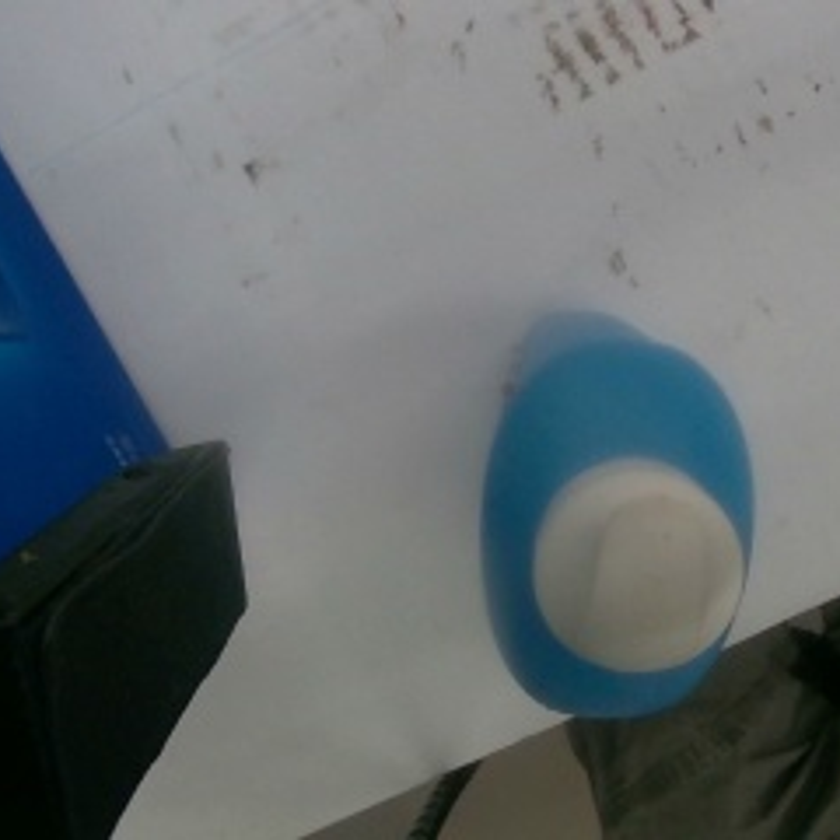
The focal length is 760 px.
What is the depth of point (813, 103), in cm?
28.3
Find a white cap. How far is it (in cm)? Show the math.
Pixel: (638, 554)
Edges: (578, 482), (693, 654)
Size in the image = √((693 − 578)² + (654 − 482)²) = 207 px
Actual size ≈ 3.2 cm
Depth = focal length × actual size / size in the image = 760 × 3.2 / 207 = 11.7 cm
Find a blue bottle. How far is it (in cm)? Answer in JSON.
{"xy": [617, 498], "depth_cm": 11.3}
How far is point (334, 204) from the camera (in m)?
0.293
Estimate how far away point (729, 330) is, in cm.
29.8
